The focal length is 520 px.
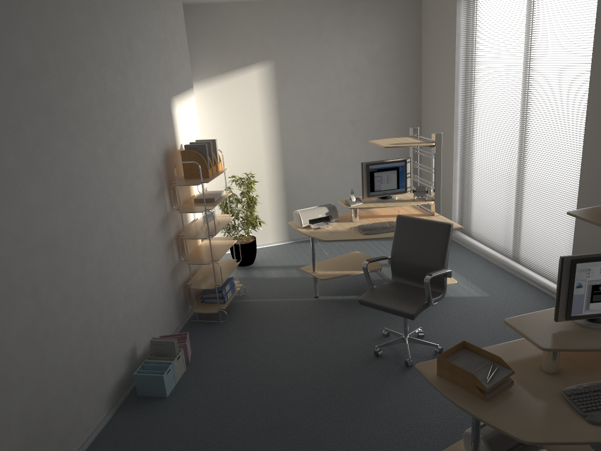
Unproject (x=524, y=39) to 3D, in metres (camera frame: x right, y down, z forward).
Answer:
(2.13, -1.77, 4.94)

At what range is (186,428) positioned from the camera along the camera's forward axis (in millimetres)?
3594

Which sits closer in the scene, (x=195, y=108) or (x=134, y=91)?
(x=134, y=91)

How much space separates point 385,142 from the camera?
522 centimetres

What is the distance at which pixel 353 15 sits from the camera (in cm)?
633

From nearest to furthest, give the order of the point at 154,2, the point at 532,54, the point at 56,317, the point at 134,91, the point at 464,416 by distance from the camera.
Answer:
the point at 56,317, the point at 464,416, the point at 134,91, the point at 154,2, the point at 532,54

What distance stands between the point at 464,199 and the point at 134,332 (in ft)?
13.7

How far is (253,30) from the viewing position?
606cm

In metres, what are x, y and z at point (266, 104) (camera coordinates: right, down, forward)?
(-0.42, -1.48, 6.35)

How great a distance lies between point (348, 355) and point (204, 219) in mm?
1839

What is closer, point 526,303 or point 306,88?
point 526,303

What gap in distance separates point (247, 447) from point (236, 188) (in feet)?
12.3

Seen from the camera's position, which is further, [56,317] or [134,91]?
[134,91]

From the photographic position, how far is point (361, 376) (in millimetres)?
4019

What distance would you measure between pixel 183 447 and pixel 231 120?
396 centimetres

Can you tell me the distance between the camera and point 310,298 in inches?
211

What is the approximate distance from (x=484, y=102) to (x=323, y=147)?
2.02 m

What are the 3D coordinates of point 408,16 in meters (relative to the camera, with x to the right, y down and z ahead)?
(1.35, -2.61, 6.52)

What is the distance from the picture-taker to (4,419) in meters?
2.81

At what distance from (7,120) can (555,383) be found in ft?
10.5

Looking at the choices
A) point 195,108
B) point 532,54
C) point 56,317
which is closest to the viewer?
point 56,317

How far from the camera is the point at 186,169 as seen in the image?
4741mm

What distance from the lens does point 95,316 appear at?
3640 mm
